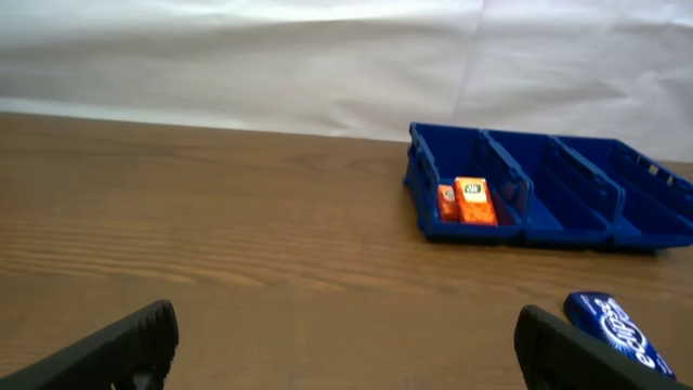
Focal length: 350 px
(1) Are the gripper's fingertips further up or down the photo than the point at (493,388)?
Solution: up
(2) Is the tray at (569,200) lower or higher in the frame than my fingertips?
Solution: higher
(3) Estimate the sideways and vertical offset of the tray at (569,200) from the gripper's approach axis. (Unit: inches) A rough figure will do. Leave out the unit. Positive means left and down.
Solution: (-10, 5)
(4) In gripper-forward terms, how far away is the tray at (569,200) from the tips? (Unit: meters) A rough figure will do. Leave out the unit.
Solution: 0.33
